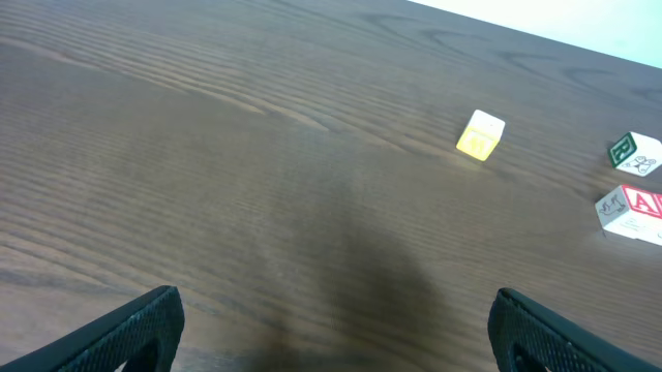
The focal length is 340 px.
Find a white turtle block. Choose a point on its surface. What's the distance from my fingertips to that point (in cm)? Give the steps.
Where the fingertips would meet: pixel (329, 305), depth ≈ 9.5 cm
White turtle block: pixel (628, 210), depth ≈ 27.2 cm
Ahead = object depth - fingertip depth = 27.2 - 9.5 = 17.7 cm
Right of the fingertips ≈ 24.2 cm
Down from the fingertips ≈ -1.4 cm
Total distance = sqrt(ahead^2 + right^2 + down^2) = sqrt(17.7^2 + 24.2^2 + (-1.4)^2) = 30.0 cm
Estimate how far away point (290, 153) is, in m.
0.29
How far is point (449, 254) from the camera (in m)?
0.25
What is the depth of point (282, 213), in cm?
24.8
